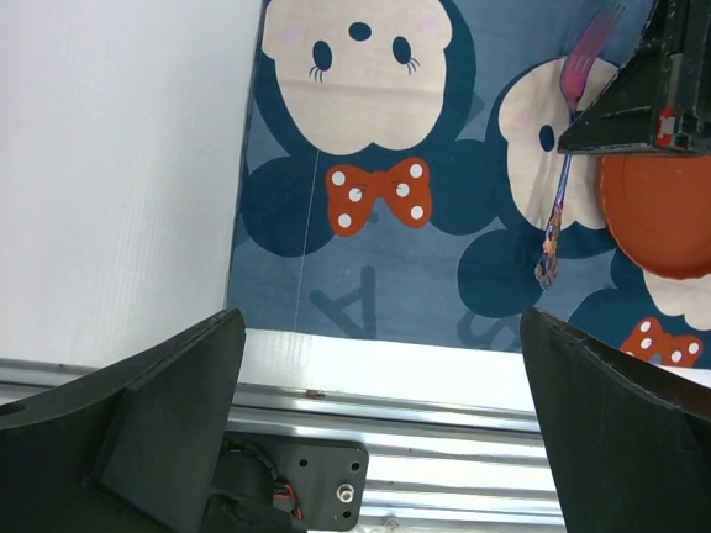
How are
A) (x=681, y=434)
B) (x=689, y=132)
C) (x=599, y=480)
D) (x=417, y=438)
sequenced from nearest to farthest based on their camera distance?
(x=681, y=434), (x=599, y=480), (x=689, y=132), (x=417, y=438)

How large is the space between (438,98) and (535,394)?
259 millimetres

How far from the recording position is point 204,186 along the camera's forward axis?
332 mm

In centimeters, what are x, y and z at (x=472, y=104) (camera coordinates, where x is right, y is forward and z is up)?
(8.5, 34.4, 11.8)

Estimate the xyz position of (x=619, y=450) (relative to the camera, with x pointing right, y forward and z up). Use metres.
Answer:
(0.048, 0.086, -0.034)

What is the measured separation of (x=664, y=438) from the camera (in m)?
0.071

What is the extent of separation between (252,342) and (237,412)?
0.056 m

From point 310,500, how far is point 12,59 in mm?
365

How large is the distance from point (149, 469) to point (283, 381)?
0.276 metres

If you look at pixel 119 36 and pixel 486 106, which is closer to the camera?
pixel 119 36

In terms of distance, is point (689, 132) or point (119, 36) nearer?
point (689, 132)

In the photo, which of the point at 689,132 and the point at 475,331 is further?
the point at 475,331

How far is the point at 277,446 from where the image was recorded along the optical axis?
366 millimetres

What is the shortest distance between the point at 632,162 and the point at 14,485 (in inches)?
16.40

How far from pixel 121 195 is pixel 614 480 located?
0.326m

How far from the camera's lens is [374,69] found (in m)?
0.332

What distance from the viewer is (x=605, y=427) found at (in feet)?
0.299

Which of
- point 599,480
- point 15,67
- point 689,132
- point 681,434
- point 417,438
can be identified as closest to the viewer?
point 681,434

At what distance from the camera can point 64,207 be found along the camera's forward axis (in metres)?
0.324

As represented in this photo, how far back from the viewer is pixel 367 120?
0.338 metres

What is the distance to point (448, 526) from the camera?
40.3 cm

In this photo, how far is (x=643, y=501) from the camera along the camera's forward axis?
0.078 m

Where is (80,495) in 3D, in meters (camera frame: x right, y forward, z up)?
(-0.040, 0.073, -0.034)
